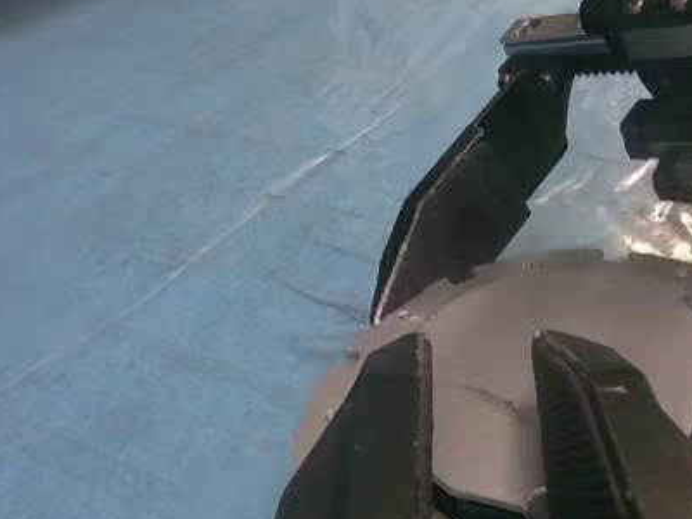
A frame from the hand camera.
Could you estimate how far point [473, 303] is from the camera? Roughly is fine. 0.13 metres.
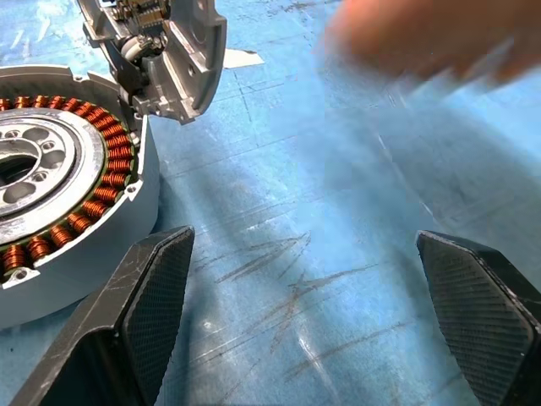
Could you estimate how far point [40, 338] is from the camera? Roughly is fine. 0.10 metres.
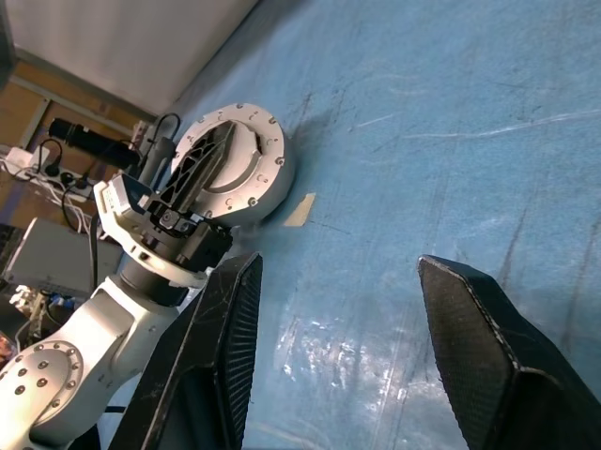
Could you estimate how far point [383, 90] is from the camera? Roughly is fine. 0.23 metres.
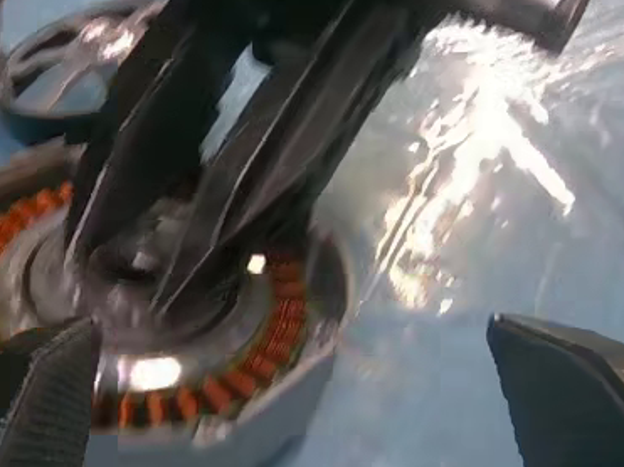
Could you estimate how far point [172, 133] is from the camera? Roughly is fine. 0.13 metres.
